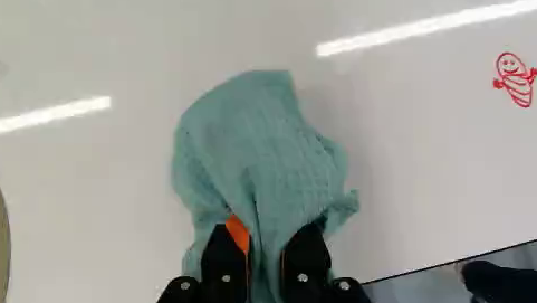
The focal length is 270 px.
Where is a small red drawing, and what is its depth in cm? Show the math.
Location: (516, 79)
Opposite edges: (496, 66), (531, 90)
Size in the image = √((531 - 496)² + (90 - 66)²) = 42 px
True size ≈ 4.3 cm
Depth = focal length · true size / size in the image = 270 · 4.3 / 42 = 27.6 cm
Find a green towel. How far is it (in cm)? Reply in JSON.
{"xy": [250, 160], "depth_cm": 14.2}
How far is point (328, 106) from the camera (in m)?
0.274
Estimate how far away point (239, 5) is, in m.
0.282
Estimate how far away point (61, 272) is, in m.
0.277
